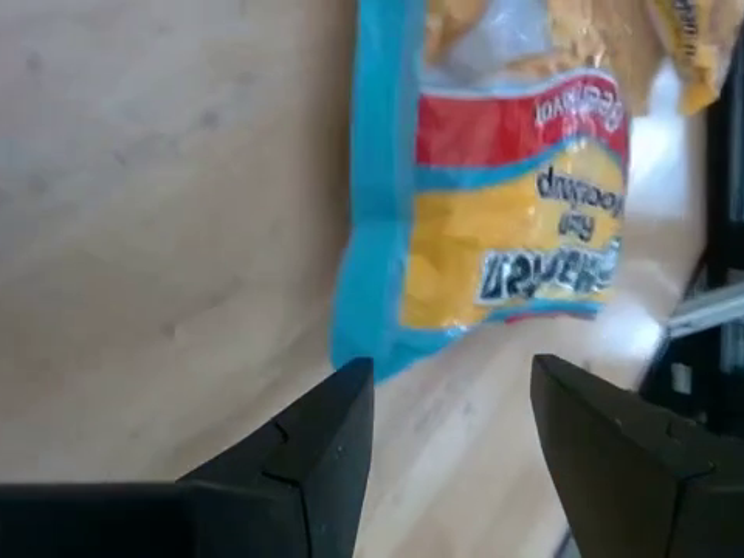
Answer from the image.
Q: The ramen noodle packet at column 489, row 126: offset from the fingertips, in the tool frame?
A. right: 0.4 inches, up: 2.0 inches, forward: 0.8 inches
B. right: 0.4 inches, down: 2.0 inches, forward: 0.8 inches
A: A
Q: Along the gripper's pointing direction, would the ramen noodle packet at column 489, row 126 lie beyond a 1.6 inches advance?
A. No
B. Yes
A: A
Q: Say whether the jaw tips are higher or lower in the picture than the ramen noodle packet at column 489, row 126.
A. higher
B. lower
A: B
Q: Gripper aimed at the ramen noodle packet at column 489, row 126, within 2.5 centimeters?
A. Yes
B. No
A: B
